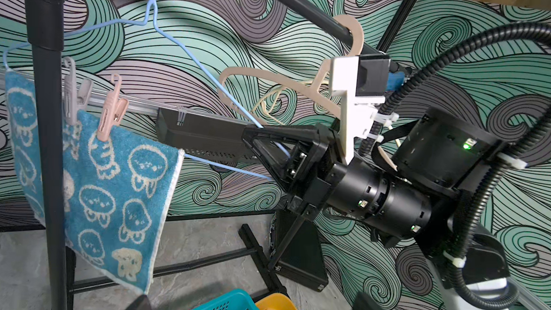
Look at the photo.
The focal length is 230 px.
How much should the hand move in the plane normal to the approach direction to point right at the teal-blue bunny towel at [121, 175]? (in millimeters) 166 mm left, 49 mm down
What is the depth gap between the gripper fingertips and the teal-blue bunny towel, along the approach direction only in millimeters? 194 mm
